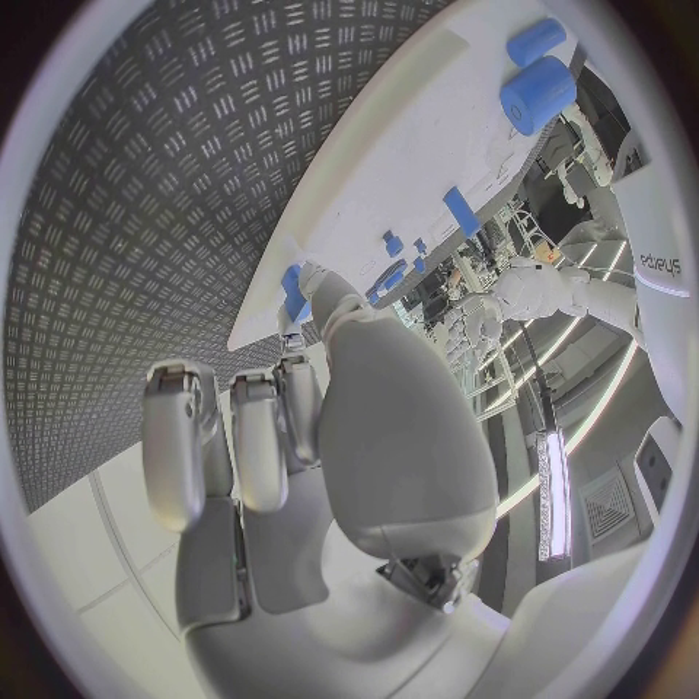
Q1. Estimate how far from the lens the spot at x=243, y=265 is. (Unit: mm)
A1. around 109 millimeters

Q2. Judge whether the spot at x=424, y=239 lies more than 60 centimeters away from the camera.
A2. nope

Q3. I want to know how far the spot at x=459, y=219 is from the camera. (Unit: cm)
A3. around 13.6 centimeters

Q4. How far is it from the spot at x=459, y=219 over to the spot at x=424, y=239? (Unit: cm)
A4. around 14.5 centimeters

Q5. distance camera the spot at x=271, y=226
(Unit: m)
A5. around 0.099 meters

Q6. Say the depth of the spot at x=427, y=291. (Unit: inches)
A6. around 75.5 inches

